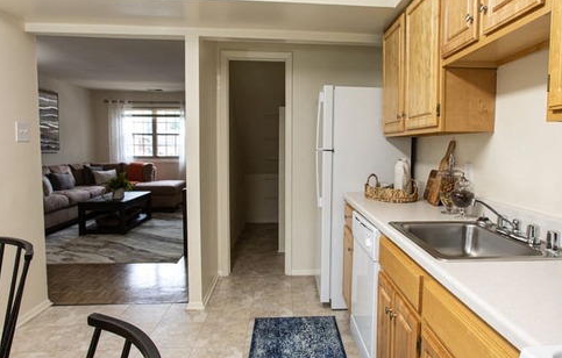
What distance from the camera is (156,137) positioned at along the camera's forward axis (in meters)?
8.77

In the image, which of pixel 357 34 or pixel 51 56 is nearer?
pixel 357 34

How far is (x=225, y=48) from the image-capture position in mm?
3679

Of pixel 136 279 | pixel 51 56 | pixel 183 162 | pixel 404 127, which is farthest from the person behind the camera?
pixel 183 162

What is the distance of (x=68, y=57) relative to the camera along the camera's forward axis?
216 inches

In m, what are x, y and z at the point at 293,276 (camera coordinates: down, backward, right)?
(0.94, -3.78, 0.13)

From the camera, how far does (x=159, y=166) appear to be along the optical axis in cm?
875

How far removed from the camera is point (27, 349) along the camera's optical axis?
8.05 ft

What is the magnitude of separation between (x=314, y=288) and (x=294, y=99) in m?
1.75

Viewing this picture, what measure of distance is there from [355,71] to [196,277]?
2.33 m

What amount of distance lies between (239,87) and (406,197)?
10.3 ft

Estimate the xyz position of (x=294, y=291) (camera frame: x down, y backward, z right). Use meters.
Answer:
(0.97, -3.39, 0.12)

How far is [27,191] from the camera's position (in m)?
2.94

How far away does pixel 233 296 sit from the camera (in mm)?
3278

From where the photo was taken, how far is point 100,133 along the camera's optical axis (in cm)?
869

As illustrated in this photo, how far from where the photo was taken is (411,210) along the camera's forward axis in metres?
2.17

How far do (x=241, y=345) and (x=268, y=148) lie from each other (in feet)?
12.5

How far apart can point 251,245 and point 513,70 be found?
3732 millimetres

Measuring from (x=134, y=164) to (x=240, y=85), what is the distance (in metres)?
4.04

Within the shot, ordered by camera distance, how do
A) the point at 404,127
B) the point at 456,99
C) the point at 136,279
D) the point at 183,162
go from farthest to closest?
the point at 183,162, the point at 136,279, the point at 404,127, the point at 456,99

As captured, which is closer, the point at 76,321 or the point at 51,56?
the point at 76,321

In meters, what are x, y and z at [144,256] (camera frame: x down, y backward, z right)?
(0.88, -4.51, -1.53)

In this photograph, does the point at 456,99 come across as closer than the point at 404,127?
Yes
